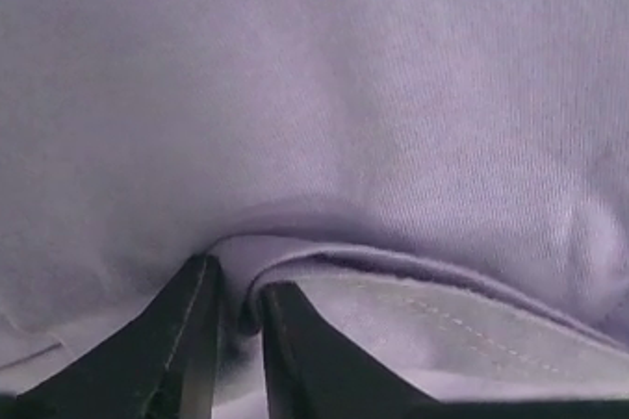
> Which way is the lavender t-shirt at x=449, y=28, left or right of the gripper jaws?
Right.
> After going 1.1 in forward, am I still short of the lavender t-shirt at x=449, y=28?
Nope.
